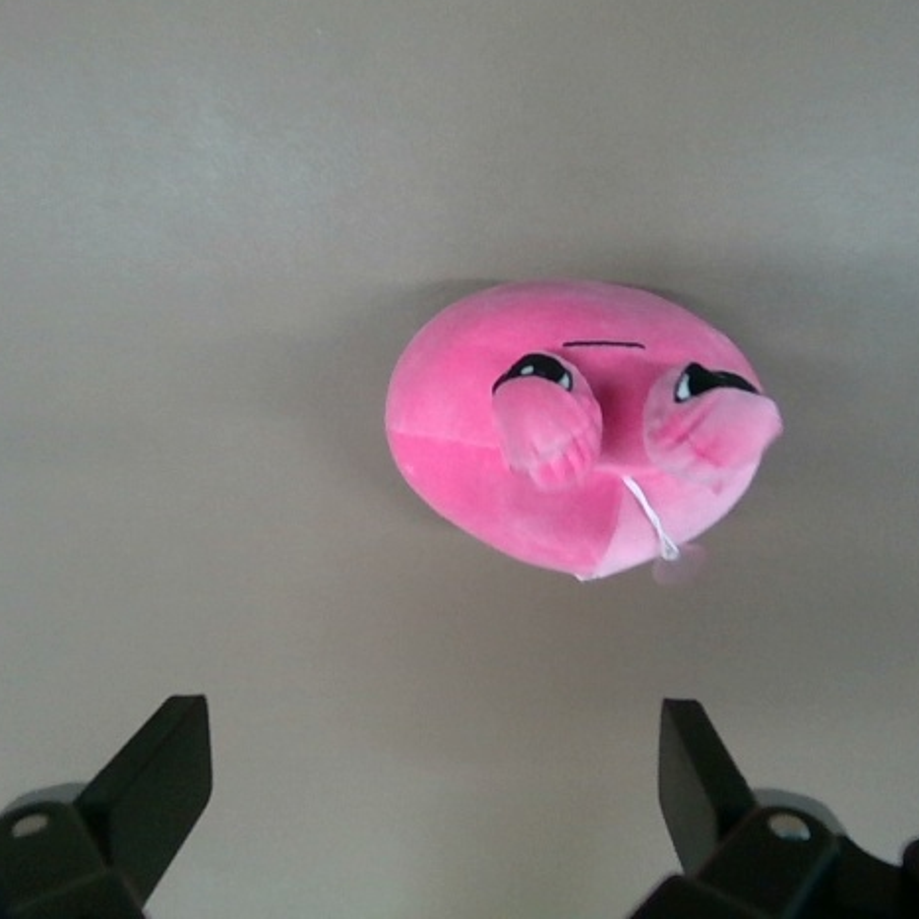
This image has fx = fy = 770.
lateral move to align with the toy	0.05 meters right
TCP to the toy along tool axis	0.11 meters
